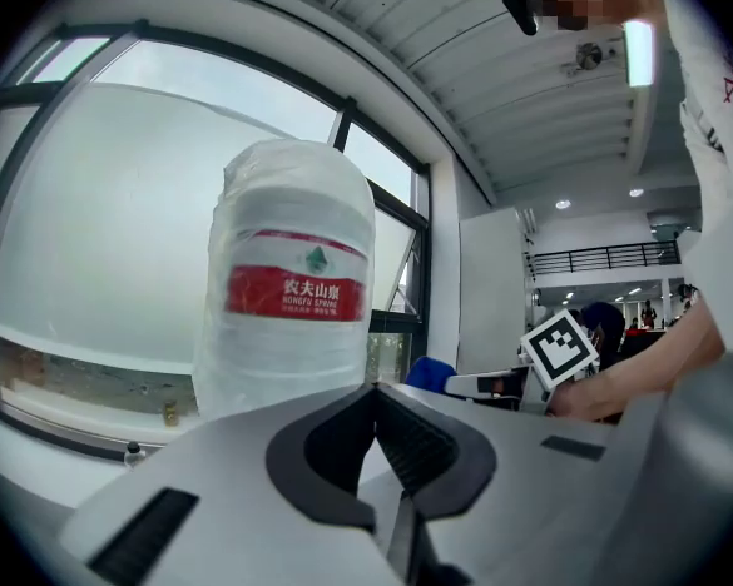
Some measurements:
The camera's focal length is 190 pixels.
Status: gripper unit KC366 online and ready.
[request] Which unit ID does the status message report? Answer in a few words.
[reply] KC366
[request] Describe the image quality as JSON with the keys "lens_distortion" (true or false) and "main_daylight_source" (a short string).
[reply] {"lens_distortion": true, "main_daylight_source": "windows"}
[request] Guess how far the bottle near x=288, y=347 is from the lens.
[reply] About 19.9 centimetres.
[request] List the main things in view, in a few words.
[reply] Large water bottle, windows, gripper, black-and-white marker, people, ceiling lights
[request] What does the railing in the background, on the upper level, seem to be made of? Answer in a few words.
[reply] Dark metal
